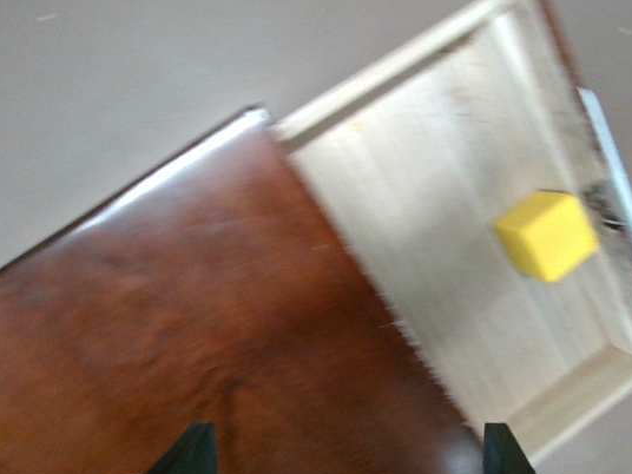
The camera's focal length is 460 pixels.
Query: So how far is the block at x=546, y=234 from the glossy dark mahogany wooden box at x=205, y=297, in cm? Just the number.
Result: 23.7
Query: Give the depth of the block at x=546, y=234 relative to the camera. Answer in cm. Just the number.
Result: 33.3
Query: How wide is the block at x=546, y=234, for grasping purposes, in cm? Just the number.
Result: 6.7
